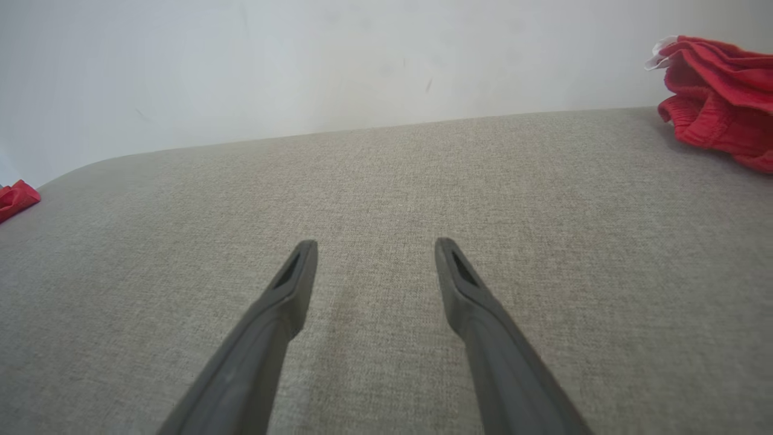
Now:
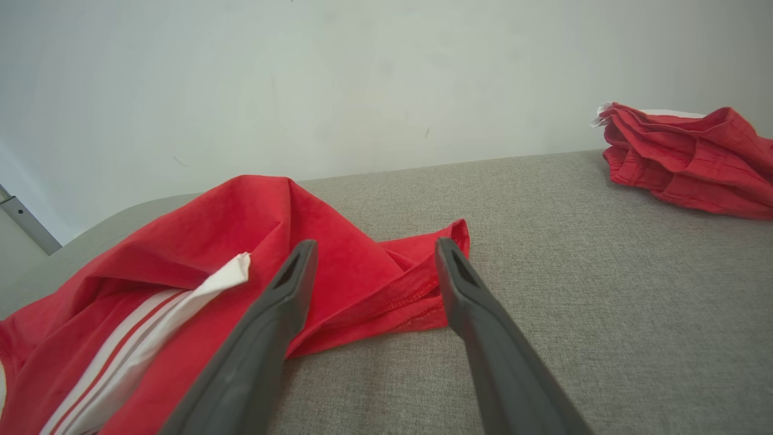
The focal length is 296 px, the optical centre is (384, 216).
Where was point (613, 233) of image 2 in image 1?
[694, 212]
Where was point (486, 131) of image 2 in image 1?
[498, 84]
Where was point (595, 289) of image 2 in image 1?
[683, 300]
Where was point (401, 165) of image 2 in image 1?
[395, 124]
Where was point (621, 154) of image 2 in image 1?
[688, 105]
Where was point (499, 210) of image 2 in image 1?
[524, 175]
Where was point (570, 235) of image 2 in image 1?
[632, 213]
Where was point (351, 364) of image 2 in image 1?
[287, 414]
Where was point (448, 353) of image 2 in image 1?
[447, 405]
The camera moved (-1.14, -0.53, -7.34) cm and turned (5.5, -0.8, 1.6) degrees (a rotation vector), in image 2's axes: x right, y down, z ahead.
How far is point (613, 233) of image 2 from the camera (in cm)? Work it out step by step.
Match in image 1: (694, 212)
Lens distortion: too large to triangulate
Estimated depth ≈ 20.8 cm
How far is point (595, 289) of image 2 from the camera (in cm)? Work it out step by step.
Match in image 1: (683, 300)
Lens distortion: too large to triangulate
Estimated depth ≈ 17.4 cm
